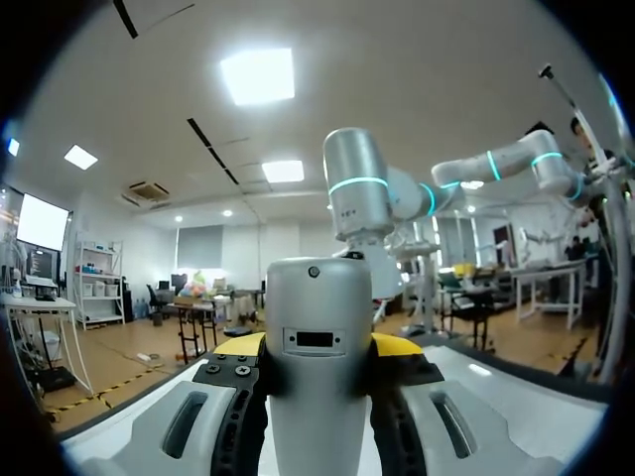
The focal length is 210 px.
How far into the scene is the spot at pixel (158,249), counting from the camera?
424.7 centimetres.

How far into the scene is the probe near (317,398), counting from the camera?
7.0 centimetres.

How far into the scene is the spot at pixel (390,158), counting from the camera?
286.5 centimetres.

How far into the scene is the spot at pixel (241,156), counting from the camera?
259.7 centimetres.

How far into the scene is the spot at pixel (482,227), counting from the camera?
407.2 centimetres.

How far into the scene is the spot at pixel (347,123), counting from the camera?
215.0 centimetres.

